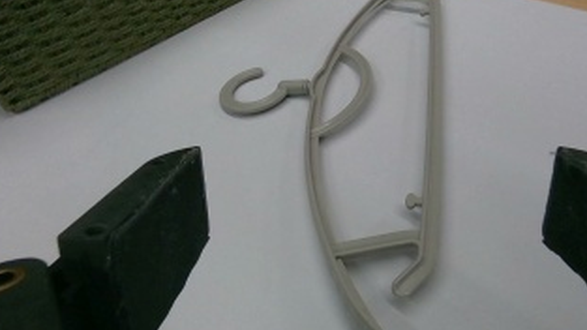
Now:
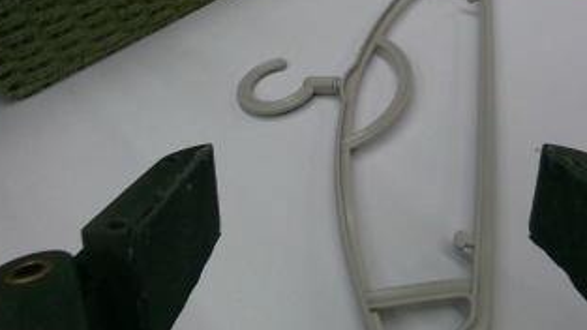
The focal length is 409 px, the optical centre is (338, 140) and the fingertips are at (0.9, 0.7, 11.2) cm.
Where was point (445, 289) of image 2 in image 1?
[397, 238]
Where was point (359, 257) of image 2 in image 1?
[327, 220]
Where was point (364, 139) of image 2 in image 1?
[330, 128]
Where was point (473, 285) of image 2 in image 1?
[421, 234]
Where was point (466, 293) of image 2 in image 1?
[414, 239]
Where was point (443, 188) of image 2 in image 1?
[398, 164]
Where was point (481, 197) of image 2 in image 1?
[428, 168]
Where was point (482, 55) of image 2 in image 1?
[432, 57]
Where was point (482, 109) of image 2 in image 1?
[432, 100]
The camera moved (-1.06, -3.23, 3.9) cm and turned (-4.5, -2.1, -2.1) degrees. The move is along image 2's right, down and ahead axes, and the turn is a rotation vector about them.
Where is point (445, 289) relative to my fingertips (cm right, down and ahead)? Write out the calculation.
Match in image 1: (397, 238)
Lens distortion: small
With the camera's turn undone = (397, 238) rotated by (4.5, 2.1, 2.1) degrees = (408, 207)
Shift in y = 207 - 289 = -82 px
Pixels from centre = 207 - 140 = 67 px
Depth = (focal length · move down - pixels from centre · move ahead) / shift = (409 · (-3.23) - 67 · 3.9) / (-82) = (-1321.07 - 261.3) / (-82) = -1582.37 / (-82) = 19.3 cm
Right of the camera = (x - centre x) · depth / focal length = (445 - 338) · 19.3 / 409 = 5.0 cm
Down from the camera = (y - centre y) · depth / focal length = (289 - 140) · 19.3 / 409 = 7.0 cm
From the fingertips = (right, down, depth) - fingertips = (5.0, 7.0, 19.3) - (0.9, 0.7, 11.2) = (4.1, 6.3, 8.1) cm
If I closed now, would that point be between the fingertips? no
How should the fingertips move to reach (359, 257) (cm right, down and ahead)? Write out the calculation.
Match in image 1: (327, 220)
Lens distortion: small
With the camera's turn undone = (327, 220) rotated by (4.5, 2.1, 2.1) degrees = (340, 187)
Shift in y = 187 - 257 = -70 px
Pixels from centre = 187 - 140 = 47 px
Depth = (focal length · move down - pixels from centre · move ahead) / shift = (409 · (-3.23) - 47 · 3.9) / (-70) = (-1321.07 - 183.3) / (-70) = -1504.37 / (-70) = 21.5 cm
Right of the camera = (x - centre x) · depth / focal length = (359 - 338) · 21.5 / 409 = 1.1 cm
Down from the camera = (y - centre y) · depth / focal length = (257 - 140) · 21.5 / 409 = 6.2 cm
From the fingertips = (right, down, depth) - fingertips = (1.1, 6.2, 21.5) - (0.9, 0.7, 11.2) = (0.2, 5.5, 10.3) cm
If I closed now, would that point be between the fingertips? no
